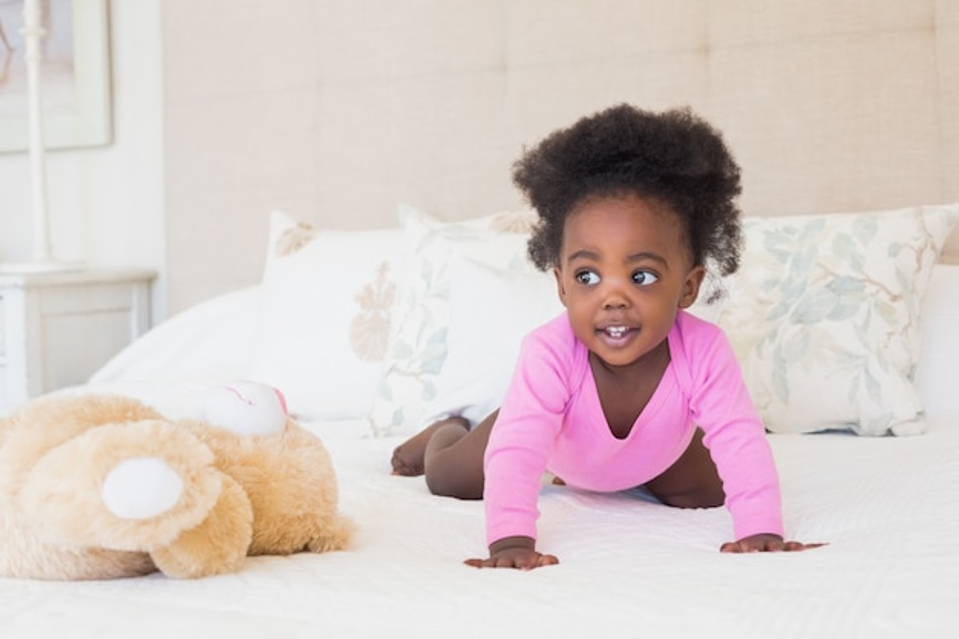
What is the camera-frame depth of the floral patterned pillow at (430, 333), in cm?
237.1
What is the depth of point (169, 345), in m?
2.773
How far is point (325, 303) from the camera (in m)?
2.517
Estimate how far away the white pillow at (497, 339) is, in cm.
220.6
